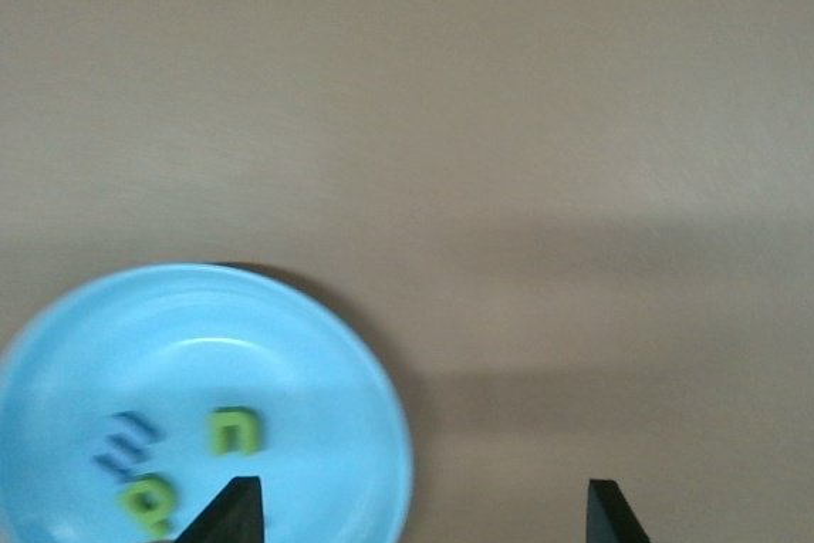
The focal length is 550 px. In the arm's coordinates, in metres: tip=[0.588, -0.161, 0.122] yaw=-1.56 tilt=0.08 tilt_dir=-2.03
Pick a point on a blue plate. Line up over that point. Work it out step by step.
Blue plate: at (326, 424)
Where the gripper would land: (422, 391)
Error right in the image ≈ -0.050 m
Error up in the image ≈ -0.014 m
Image right, in the arm's axes = (cos(yaw), sin(yaw)) = (cos(-1.56), sin(-1.56)) = (0.011, -1.000)
Image up, in the arm's axes = (-sin(yaw), cos(yaw)) = (1.000, 0.011)
Move = error right × image right + error up × image up = -0.050 × (0.011, -1.000) + (-0.014) × (1.000, 0.011) = (-0.015, 0.050) m
New position = tip + move = (0.588, -0.161) + (-0.015, 0.050) = (0.573, -0.111) m
Length of the move = √((-0.015)² + 0.050²) = 0.052 m
Lined up to begin with (within 0.02 m)? 0.052 ≥ 0.02, so no
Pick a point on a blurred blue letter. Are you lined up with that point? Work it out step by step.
Blurred blue letter: at (121, 444)
Where the gripper would land: (422, 391)
Error right in the image ≈ -0.151 m
Error up in the image ≈ -0.019 m
Image right, in the arm's axes = (cos(yaw), sin(yaw)) = (cos(-1.56), sin(-1.56)) = (0.011, -1.000)
Image up, in the arm's axes = (-sin(yaw), cos(yaw)) = (1.000, 0.011)
Move = error right × image right + error up × image up = -0.151 × (0.011, -1.000) + (-0.019) × (1.000, 0.011) = (-0.021, 0.151) m
New position = tip + move = (0.588, -0.161) + (-0.021, 0.151) = (0.567, -0.010) m
Length of the move = √((-0.021)² + 0.151²) = 0.152 m
Lined up (within 0.02 m)? 0.152 ≥ 0.02, so no
